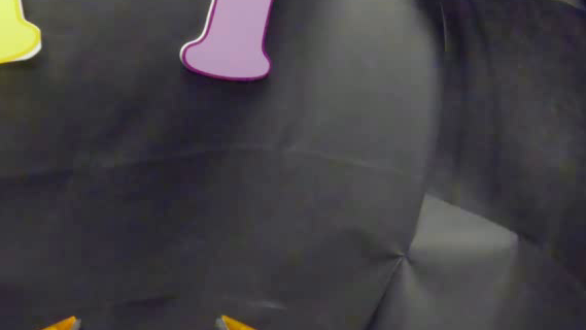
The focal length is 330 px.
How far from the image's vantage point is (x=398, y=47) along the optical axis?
0.486 meters

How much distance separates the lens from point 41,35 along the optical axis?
0.289 meters

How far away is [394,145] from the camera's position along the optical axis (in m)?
0.528

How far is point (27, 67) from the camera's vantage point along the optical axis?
296 millimetres

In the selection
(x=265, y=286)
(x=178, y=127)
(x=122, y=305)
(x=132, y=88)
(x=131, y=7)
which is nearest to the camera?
(x=131, y=7)

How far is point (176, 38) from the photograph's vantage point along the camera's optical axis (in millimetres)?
395

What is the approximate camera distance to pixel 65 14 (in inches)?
11.68

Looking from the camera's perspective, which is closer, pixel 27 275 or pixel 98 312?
pixel 27 275

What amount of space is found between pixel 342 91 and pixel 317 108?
55 mm

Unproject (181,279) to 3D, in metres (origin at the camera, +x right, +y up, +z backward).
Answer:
(-0.202, -0.253, -0.574)

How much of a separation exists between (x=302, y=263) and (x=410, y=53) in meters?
0.469

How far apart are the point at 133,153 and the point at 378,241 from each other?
44.1 centimetres

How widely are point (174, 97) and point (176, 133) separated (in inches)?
2.44

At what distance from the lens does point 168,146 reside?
458mm

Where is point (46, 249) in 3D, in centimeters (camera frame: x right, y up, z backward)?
(-38.3, -15.4, -40.5)

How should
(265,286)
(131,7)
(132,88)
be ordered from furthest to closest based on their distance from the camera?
(265,286), (132,88), (131,7)

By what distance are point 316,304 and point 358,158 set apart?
1.115 feet

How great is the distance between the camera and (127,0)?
334 millimetres

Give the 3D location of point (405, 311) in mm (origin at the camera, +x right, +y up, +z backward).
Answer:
(240, -288, -539)

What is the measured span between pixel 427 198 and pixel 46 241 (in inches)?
25.33

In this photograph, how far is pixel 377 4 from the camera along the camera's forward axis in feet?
1.544

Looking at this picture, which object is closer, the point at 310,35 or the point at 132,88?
the point at 132,88
